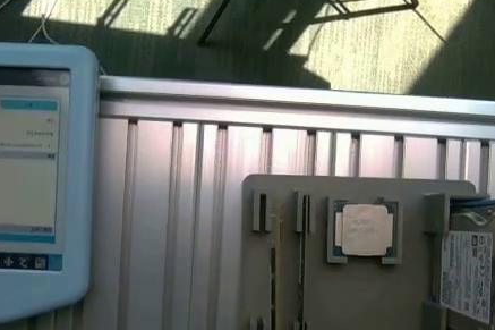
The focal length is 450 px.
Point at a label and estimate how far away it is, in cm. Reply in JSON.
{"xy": [467, 255], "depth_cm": 33.7}
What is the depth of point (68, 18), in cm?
122.6
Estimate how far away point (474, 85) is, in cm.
125.4
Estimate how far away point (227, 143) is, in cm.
39.9
